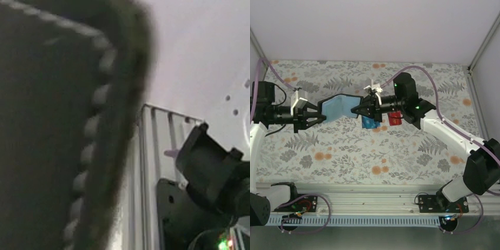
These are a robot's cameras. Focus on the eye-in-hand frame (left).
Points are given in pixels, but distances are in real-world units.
Let me check the distance from the point at <198, 170> to the point at <105, 200>.

20.9 inches

From where this photo was taken, how far away is the point at <69, 222>?

2.5 inches

Estimate the distance between the camera and the point at <105, 200>.

2.4 inches

Please tell me the depth of the point at <152, 206> as seen from the camera.

27.5 inches

Need depth of the point at <198, 170> from the camera.

23.1 inches

In this picture, how far from the camera is the point at <55, 85>?

2.4 inches

